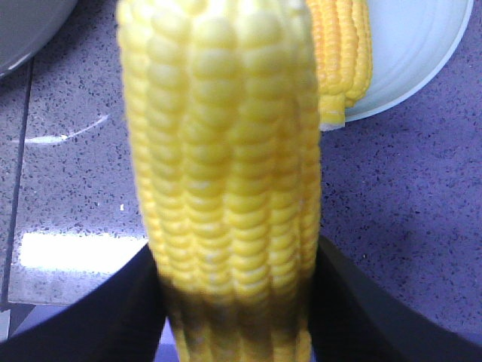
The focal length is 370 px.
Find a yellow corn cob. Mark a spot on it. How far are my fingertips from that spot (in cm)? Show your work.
Where the fingertips would meet: at (242, 261), depth ~ 12.0 cm
Yellow corn cob: at (220, 73), depth ~ 6.6 cm
Forward = object depth - fingertip depth = 6.6 - 12.0 = -5.4 cm
Right of the fingertips ~ -0.4 cm
Down from the fingertips ~ -4.7 cm
Distance = sqrt(forward**2 + right**2 + down**2) = sqrt((-5.4)**2 + (-0.4)**2 + (-4.7)**2) = 7.2 cm
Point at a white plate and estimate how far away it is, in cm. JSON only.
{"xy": [417, 34], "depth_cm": 24.4}
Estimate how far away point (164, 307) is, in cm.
10.5
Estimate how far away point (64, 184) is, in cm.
24.3
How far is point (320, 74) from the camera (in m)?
0.198
